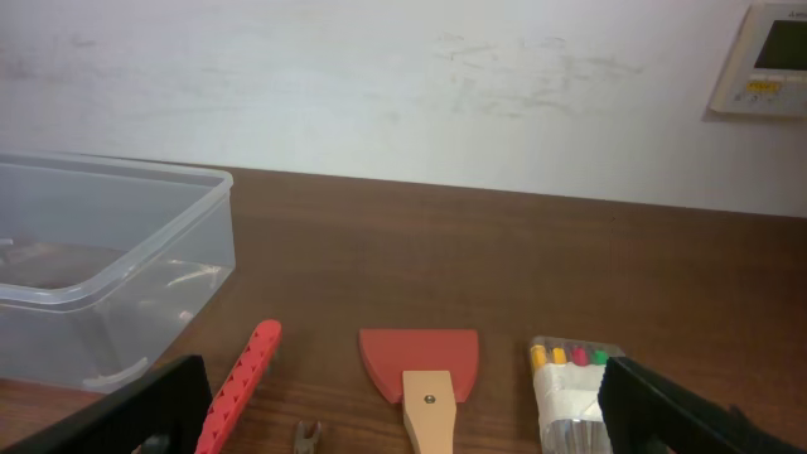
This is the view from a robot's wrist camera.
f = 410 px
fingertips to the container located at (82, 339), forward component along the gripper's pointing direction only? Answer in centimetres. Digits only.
12.3
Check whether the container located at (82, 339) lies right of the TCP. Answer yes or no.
no
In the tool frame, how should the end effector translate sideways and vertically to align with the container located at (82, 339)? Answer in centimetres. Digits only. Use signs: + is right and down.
-19.4, 9.5
